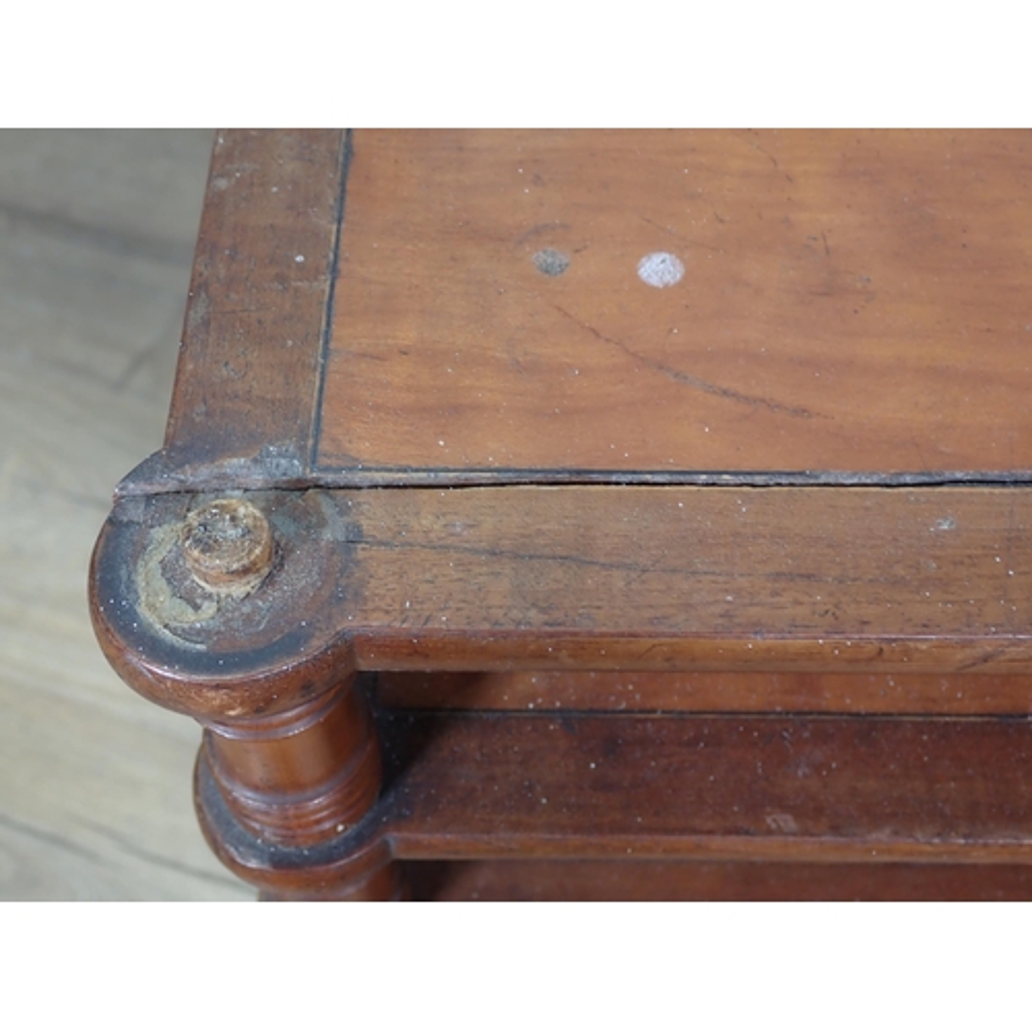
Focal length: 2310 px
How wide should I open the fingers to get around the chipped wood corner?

2.4 inches.

